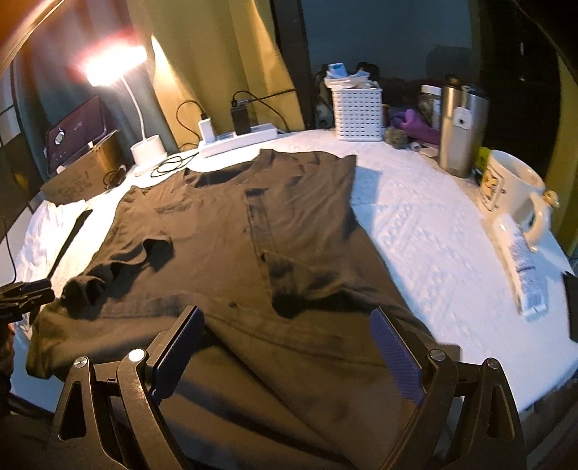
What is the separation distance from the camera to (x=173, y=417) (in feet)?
0.38

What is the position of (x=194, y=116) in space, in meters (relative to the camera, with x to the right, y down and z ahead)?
(-0.232, -0.325, 0.451)

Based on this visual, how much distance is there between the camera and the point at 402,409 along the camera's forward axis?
107 millimetres

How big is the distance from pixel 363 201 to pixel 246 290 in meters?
0.18

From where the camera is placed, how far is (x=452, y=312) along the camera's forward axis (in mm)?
148

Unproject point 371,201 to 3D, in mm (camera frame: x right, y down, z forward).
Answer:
(107, -58, 266)

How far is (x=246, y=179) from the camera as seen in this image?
344mm

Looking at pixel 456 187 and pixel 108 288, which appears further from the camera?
pixel 456 187

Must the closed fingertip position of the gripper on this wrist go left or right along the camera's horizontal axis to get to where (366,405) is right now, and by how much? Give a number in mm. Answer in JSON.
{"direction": "right", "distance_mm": 52}

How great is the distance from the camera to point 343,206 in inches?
9.33

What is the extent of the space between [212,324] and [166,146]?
0.58 metres

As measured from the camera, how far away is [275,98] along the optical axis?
0.43 m

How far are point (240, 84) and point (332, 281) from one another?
1.657ft

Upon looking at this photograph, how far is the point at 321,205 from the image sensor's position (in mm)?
257

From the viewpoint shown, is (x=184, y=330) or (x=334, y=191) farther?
(x=334, y=191)

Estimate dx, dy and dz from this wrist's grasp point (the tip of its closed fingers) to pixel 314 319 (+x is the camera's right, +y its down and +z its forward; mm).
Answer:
(20, 21, 41)

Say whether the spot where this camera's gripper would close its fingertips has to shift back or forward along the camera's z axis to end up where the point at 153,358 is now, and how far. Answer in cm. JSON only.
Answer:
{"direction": "back", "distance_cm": 6.4}

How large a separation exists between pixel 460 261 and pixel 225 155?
1.556 ft

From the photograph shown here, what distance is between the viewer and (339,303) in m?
0.17

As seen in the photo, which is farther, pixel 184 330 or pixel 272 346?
pixel 272 346

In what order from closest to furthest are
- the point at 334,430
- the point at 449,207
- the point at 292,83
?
the point at 334,430 → the point at 449,207 → the point at 292,83

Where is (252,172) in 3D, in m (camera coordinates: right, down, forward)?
(-0.058, -0.122, 0.351)

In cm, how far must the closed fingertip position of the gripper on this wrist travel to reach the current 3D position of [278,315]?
5.3

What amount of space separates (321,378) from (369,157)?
13.92 inches

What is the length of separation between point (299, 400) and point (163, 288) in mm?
178

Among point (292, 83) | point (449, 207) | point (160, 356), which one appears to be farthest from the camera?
point (292, 83)

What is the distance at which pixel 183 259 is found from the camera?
241 mm
